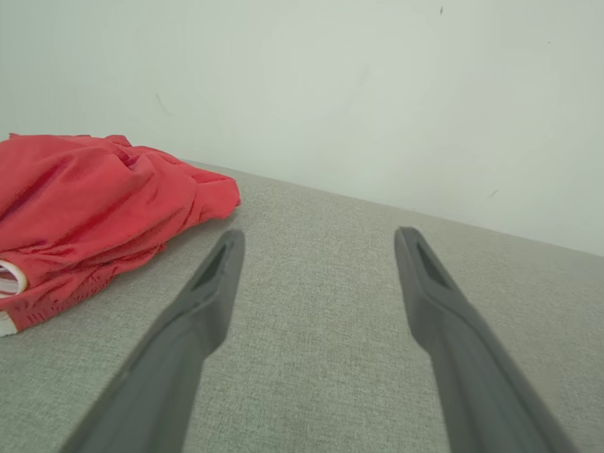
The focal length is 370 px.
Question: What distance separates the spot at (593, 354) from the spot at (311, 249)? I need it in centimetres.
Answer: Approximately 26.0 centimetres.

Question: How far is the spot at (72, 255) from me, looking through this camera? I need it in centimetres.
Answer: Somewhere near 23.1 centimetres.

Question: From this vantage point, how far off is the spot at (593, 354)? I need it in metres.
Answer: The camera is 0.294 metres from the spot at (593, 354).

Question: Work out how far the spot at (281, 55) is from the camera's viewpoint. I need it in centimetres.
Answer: Its depth is about 58.7 centimetres.

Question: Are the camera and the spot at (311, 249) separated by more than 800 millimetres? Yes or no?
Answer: No.

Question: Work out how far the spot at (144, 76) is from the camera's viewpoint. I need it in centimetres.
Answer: Looks like 63.1 centimetres.

